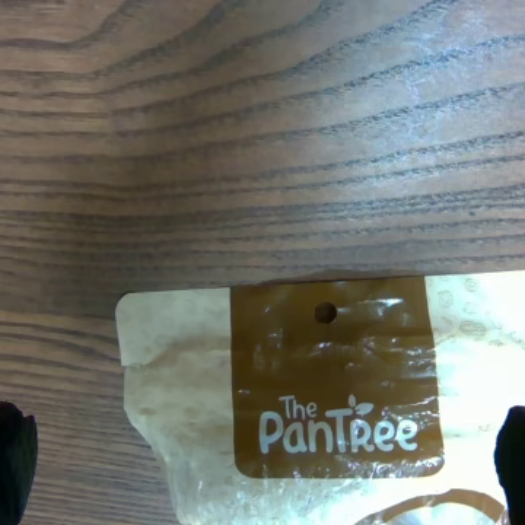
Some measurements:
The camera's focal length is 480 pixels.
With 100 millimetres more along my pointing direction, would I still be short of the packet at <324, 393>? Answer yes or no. no
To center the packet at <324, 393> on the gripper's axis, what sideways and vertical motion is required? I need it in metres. right 0.026 metres and down 0.038 metres
